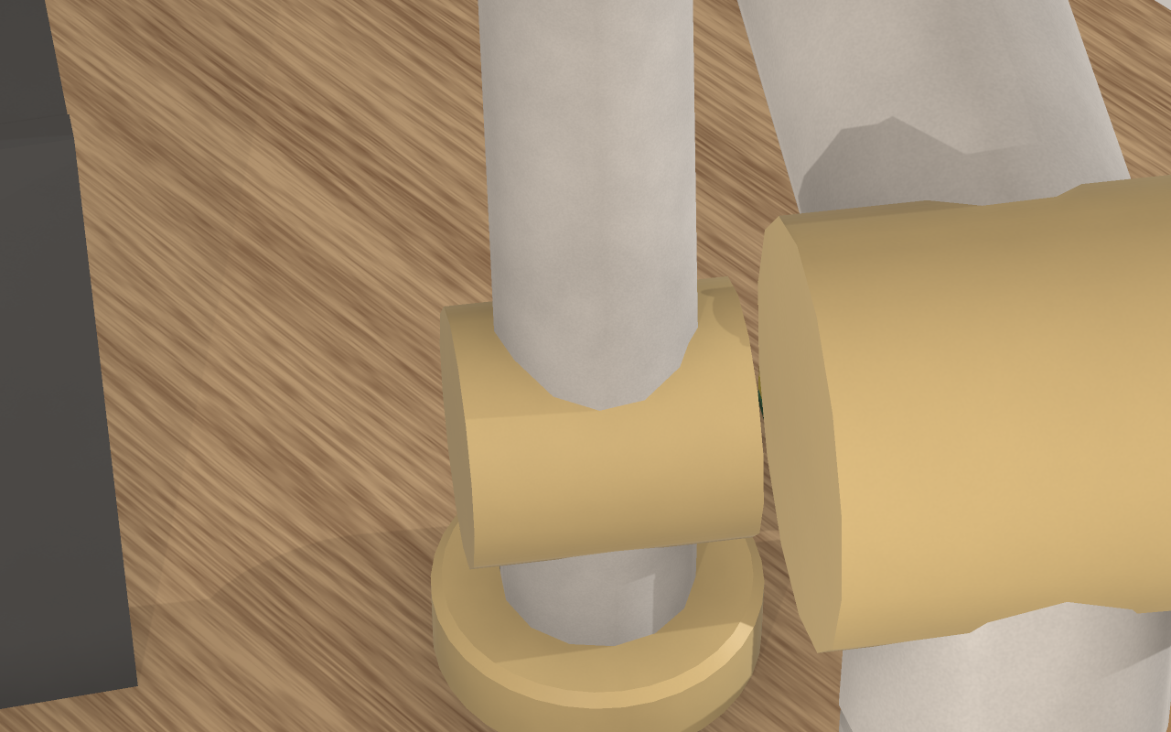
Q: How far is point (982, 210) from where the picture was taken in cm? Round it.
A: 83
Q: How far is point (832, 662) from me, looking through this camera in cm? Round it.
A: 148
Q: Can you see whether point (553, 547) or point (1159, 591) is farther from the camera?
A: point (553, 547)
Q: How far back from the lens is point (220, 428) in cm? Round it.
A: 156
